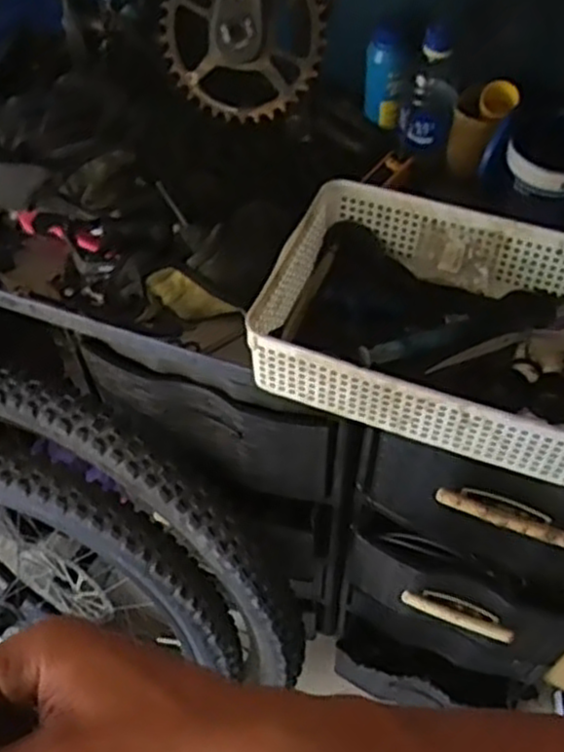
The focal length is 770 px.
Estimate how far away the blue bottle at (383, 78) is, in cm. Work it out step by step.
Edge pixels: (386, 26), (380, 128)
Actual size ≈ 11.5 cm
Size in the image = √((386 − 380)² + (128 − 26)²) = 102 px
Distance from the camera = focal length × actual size ÷ size in the image = 770 × 11.5 ÷ 102 = 86.8 cm
